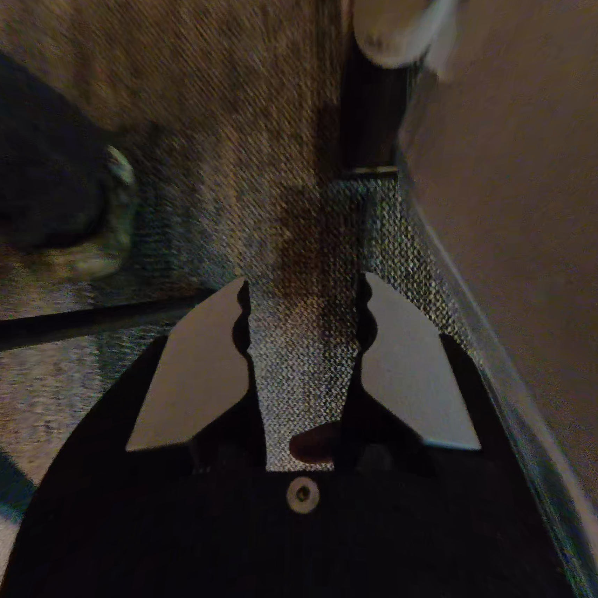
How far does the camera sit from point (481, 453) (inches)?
2.3 in.
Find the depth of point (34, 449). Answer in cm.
50.8 cm.
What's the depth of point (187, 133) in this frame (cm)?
39.8 cm.
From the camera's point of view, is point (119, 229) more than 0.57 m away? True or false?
False.
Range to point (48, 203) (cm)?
25.6 cm.
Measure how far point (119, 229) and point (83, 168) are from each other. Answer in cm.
6.0 cm.
